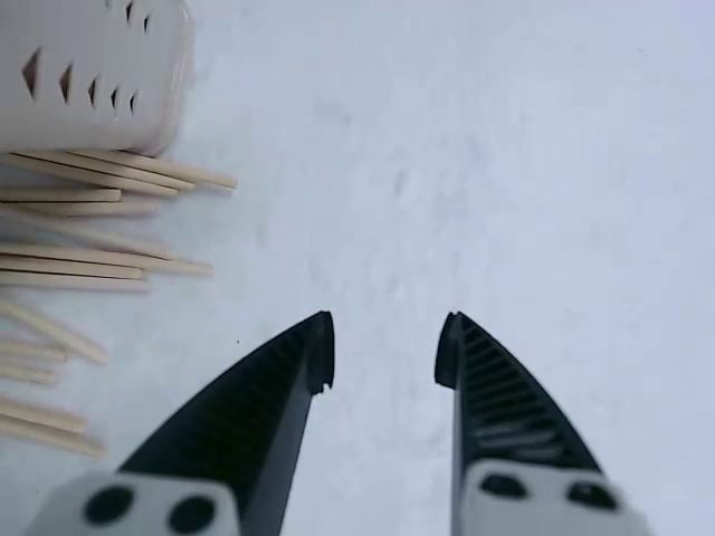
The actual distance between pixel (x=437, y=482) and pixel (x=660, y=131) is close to 8 inches.
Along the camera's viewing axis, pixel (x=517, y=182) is 10 inches out.
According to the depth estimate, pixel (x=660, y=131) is 10 inches from the camera.
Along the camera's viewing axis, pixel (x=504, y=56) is 10 inches out.
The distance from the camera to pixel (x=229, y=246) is 9 inches.
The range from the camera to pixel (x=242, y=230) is 9 inches.
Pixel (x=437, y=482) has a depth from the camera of 10 inches.
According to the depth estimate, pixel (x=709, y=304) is 10 inches from the camera.
